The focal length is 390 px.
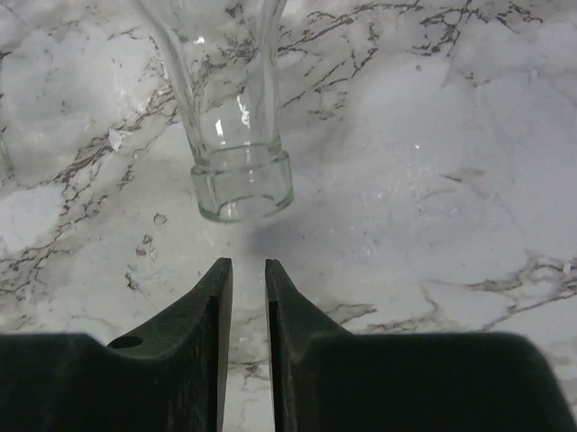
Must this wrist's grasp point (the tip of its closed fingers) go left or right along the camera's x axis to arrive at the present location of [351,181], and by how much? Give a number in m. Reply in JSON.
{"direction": "right", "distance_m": 0.039}

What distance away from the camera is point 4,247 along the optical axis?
172 mm

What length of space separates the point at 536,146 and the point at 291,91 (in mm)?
93

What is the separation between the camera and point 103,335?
187 millimetres

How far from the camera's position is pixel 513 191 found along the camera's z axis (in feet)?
0.509

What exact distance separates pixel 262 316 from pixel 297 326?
0.325 feet

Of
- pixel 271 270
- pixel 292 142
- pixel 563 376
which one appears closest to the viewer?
pixel 271 270

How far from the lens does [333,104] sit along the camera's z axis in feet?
0.479

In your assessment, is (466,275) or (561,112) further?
(466,275)

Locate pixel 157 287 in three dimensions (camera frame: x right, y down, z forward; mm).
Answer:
(-60, 33, 176)

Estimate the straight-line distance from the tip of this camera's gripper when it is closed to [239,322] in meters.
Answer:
0.045

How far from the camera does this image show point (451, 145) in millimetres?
150

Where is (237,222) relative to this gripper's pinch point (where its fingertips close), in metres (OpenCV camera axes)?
(-0.007, -0.017, 0.015)

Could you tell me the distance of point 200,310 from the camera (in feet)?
0.305

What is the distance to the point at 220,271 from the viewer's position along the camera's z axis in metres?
0.127

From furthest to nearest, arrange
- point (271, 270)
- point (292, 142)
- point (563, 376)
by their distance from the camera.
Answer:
point (563, 376) > point (292, 142) > point (271, 270)

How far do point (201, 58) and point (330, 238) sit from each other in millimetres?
86

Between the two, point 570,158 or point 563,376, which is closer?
point 570,158

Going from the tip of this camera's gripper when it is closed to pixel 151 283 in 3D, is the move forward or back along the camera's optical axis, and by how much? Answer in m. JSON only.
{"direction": "forward", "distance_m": 0.027}

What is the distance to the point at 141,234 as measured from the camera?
16.7 cm

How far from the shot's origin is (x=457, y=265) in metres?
0.167

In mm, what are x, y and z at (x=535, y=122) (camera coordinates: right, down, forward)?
(89, -34, 146)

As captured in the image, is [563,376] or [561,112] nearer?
[561,112]

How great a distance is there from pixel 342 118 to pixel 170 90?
6.5cm

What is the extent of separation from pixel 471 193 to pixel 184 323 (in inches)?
4.82

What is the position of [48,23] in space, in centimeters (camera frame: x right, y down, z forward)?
(-8.9, -7.1, 13.9)

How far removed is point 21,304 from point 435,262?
0.639 feet
